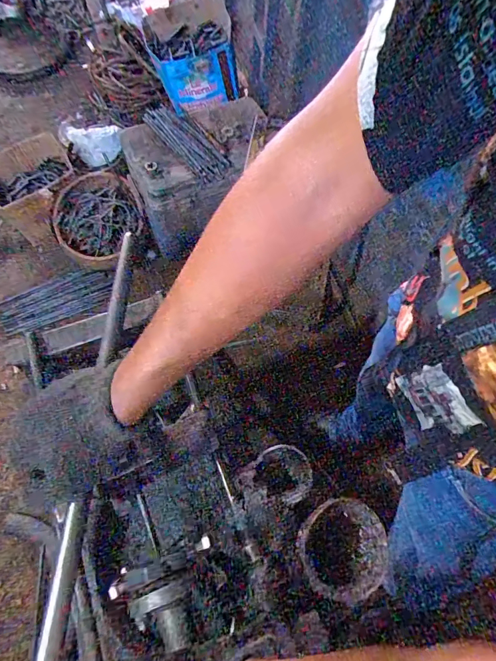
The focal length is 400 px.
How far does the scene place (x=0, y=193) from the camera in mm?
1433

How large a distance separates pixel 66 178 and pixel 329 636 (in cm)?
151.5

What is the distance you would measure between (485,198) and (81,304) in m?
1.443

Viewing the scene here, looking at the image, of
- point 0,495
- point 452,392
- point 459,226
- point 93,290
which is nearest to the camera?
point 459,226

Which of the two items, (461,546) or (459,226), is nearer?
(459,226)

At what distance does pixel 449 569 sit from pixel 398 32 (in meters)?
0.552

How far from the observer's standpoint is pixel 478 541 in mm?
476

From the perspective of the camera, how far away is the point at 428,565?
0.503 meters

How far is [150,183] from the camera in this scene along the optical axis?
47.28 inches

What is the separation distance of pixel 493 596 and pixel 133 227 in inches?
53.03

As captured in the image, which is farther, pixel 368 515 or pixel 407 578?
pixel 368 515

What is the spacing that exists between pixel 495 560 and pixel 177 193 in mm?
1118

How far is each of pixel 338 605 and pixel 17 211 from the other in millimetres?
1556

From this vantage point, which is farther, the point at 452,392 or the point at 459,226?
the point at 452,392

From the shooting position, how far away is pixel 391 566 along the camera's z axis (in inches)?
20.37

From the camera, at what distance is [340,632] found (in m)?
0.481

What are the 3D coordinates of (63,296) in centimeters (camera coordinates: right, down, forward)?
(-67.0, -12.2, 145.4)

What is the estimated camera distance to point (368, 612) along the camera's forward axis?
19.31 inches

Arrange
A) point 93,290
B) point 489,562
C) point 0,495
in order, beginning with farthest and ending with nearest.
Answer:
point 93,290
point 0,495
point 489,562

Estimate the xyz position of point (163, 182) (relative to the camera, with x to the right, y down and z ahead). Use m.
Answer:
(-0.256, -0.446, 1.209)

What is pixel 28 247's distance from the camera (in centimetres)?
152.5

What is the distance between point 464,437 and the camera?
447mm

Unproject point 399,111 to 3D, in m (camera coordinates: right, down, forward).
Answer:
(0.077, -0.111, 0.203)
